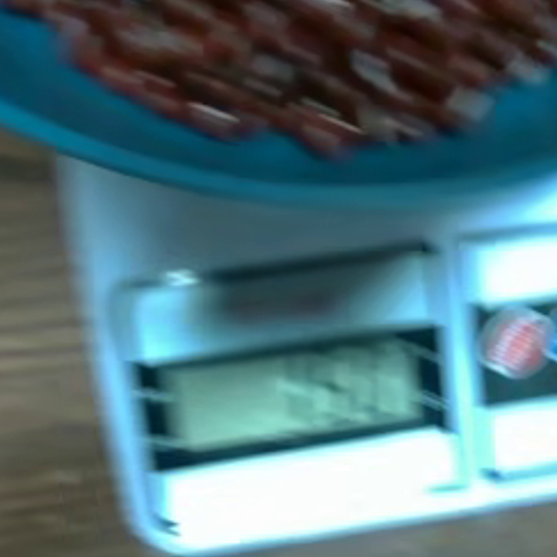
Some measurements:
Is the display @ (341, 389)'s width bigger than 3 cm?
no
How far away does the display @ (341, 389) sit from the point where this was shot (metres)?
It's about 0.16 m away.
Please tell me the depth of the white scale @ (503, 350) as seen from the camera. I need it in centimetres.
Roughly 17 cm.
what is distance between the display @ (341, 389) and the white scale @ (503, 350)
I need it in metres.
Just about 0.04 m.
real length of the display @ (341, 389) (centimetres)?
I'd guess 5 cm.
